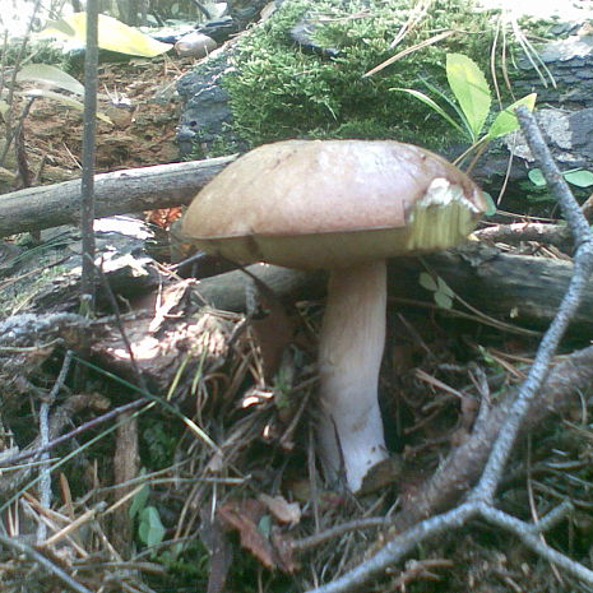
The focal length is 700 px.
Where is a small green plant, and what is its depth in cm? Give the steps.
Pixel: (471, 103)
Endpoints: (393, 88), (513, 130)
Span in the image = √((513 - 393)² + (130 - 88)²) = 127 px
True span ≈ 5.8 cm
Distance from the camera = focal length × true span / span in the image = 700 × 5.8 / 127 = 32.0 cm
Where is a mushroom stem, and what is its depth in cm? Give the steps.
Pixel: (351, 373)
Endpoints: (348, 487), (358, 265)
Span in the image = √((358 - 348)² + (487 - 265)²) = 222 px
True span ≈ 8.8 cm
Distance from the camera = focal length × true span / span in the image = 700 × 8.8 / 222 = 27.7 cm
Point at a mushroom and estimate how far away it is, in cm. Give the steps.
Pixel: (343, 242)
Endpoints: (325, 140), (358, 487)
Span in the image = √((358 - 325)² + (487 - 140)²) = 349 px
True span ≈ 11.8 cm
Distance from the camera = focal length × true span / span in the image = 700 × 11.8 / 349 = 23.7 cm
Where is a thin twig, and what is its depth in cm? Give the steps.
Pixel: (45, 440)
Endpoints: (37, 540), (68, 351)
Span in the image = √((68 - 37)² + (540 - 351)²) = 192 px
True span ≈ 6.7 cm
Distance from the camera = focal length × true span / span in the image = 700 × 6.7 / 192 = 24.4 cm
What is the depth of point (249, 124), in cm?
42.1
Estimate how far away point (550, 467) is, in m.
0.234
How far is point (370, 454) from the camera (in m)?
0.279
